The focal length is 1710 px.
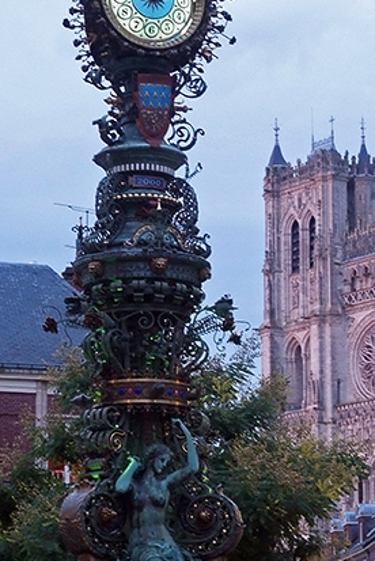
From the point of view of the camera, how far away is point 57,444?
93.8ft

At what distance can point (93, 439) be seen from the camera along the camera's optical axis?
1542cm

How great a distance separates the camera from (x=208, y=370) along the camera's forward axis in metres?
28.0

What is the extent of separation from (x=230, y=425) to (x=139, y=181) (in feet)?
40.1

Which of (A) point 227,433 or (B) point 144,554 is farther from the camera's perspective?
(A) point 227,433

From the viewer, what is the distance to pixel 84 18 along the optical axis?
666 inches

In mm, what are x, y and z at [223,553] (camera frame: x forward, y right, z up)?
(15451, 328, -2485)

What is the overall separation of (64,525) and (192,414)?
179cm

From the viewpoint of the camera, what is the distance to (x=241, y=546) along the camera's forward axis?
27320mm

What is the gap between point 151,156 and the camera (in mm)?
16664

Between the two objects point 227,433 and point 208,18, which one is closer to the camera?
point 208,18

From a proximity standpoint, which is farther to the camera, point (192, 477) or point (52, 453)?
point (52, 453)

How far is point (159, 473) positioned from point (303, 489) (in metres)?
12.1

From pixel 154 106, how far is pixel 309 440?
44.5ft

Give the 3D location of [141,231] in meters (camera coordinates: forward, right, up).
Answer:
(16.00, -0.43, 0.46)

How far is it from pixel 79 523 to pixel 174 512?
0.95 metres

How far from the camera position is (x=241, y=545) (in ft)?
89.4

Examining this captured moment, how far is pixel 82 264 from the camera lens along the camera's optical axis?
16.1 meters

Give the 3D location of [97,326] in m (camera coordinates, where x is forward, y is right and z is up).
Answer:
(16.00, -0.85, -0.43)

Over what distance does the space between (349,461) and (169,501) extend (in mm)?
14093

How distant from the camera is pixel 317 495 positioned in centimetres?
2747
